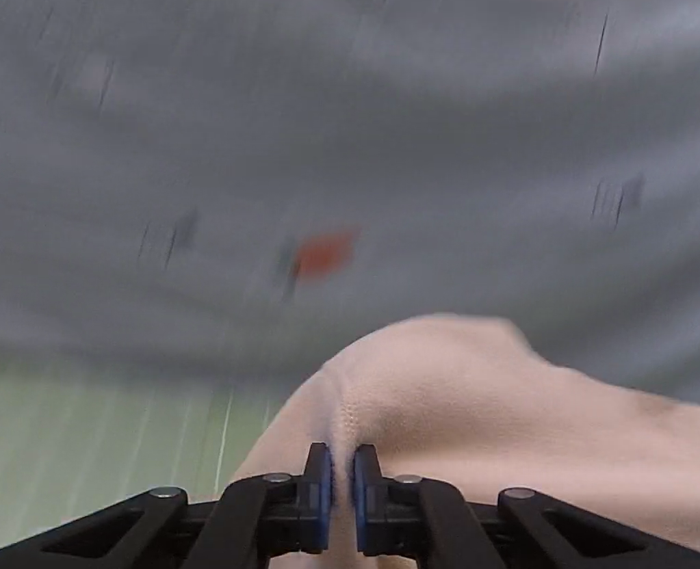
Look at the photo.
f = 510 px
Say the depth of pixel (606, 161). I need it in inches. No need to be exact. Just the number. 17
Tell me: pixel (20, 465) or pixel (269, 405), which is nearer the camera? pixel (20, 465)
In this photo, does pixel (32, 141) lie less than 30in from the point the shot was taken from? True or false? true
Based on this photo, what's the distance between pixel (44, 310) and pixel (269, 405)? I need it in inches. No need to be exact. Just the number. 10
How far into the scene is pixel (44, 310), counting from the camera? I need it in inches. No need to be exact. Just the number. 17
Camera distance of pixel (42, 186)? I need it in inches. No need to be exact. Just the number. 15
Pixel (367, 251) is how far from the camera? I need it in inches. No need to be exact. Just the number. 18
